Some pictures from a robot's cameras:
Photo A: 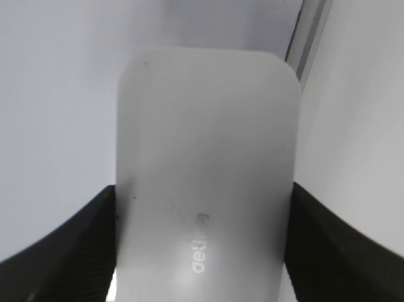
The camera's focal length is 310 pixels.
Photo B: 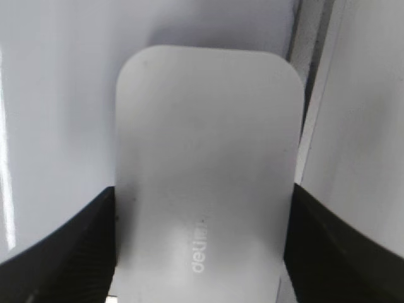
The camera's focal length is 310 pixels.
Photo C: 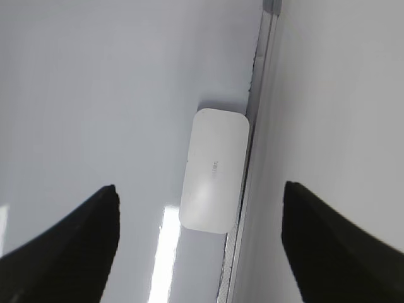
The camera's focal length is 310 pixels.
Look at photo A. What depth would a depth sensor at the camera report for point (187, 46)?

0.196 meters

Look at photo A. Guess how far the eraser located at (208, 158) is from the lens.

0.102 meters

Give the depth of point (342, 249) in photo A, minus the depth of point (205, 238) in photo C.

-0.282 meters

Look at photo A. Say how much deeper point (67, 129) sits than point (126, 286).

0.101 meters

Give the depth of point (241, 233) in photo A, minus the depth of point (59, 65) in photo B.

-0.035 meters

